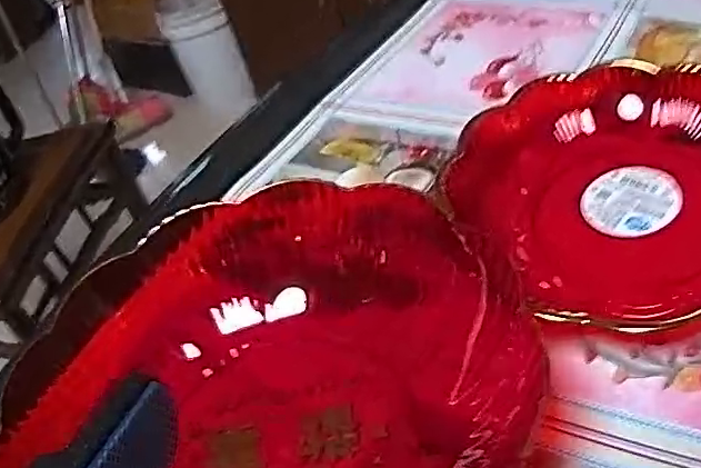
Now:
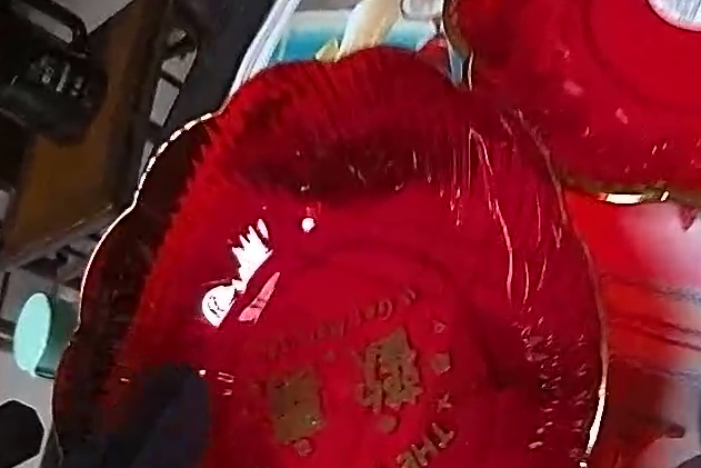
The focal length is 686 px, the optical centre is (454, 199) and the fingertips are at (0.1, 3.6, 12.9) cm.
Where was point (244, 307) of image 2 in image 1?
[200, 367]
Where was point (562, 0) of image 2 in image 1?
[520, 199]
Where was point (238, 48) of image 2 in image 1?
[230, 174]
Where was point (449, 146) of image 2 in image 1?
[427, 270]
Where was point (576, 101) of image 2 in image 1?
[520, 265]
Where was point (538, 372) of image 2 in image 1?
[472, 442]
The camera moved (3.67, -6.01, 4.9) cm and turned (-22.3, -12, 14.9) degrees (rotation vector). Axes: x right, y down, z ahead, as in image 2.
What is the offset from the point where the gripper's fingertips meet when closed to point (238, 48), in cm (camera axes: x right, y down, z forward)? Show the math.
Same point in image 1: (230, 174)
Lens distortion: too large to triangulate
Estimated depth ~ 31.1 cm
Right of the camera ~ -10.3 cm
Down from the camera ~ -7.2 cm
Offset = (right, down, depth) - fingertips = (-10.3, -7.2, 31.1) - (0.1, 3.6, 12.9) = (-10.4, -10.8, 18.2) cm
Is that point where the fingertips would close? no
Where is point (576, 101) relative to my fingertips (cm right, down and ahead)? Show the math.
Same point in image 1: (520, 265)
Lens distortion: small
Without the rotation = (520, 265) rotated by (22.3, 12, -14.9) degrees = (656, -51)
Shift in y = -51 - 101 = -152 px
Pixels from centre = -51 - 199 = -250 px
Depth = (focal length * move down - pixels from centre * move ahead) / shift = (686 * (-6.01) - (-250) * 4.9) / (-152) = (-4122.86 - (-1225)) / (-152) = -2897.86 / (-152) = 19.1 cm
Right of the camera = (x - centre x) * depth / focal length = (576 - 454) * 19.1 / 686 = 3.4 cm
Down from the camera = (y - centre y) * depth / focal length = (101 - 199) * 19.1 / 686 = -2.7 cm
Offset = (right, down, depth) - fingertips = (3.4, -2.7, 19.1) - (0.1, 3.6, 12.9) = (3.3, -6.3, 6.2) cm
Is that point where the fingertips would close? no
